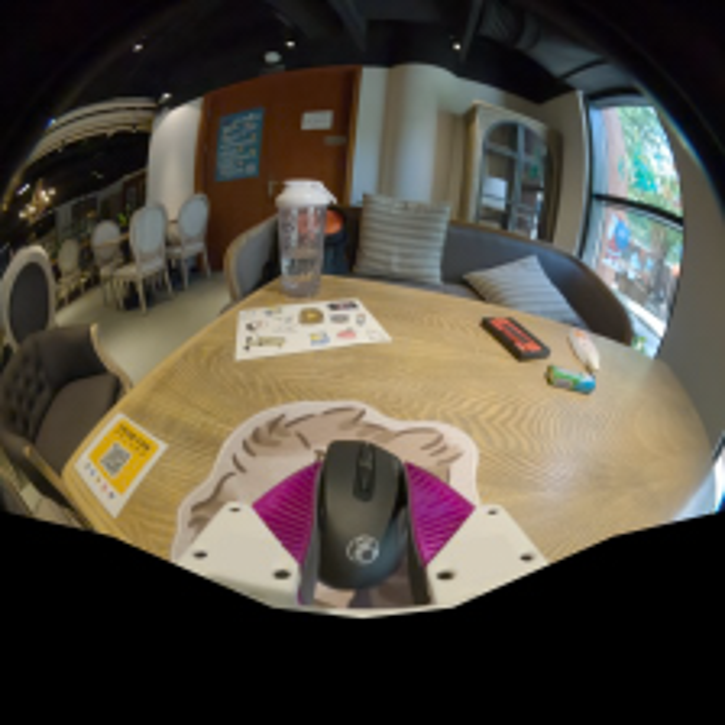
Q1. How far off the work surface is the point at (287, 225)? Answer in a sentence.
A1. It's 141 mm up.

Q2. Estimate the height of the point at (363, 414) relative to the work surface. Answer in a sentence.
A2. Its height is 0 mm.

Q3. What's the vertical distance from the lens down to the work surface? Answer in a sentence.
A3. The camera is at 204 mm.

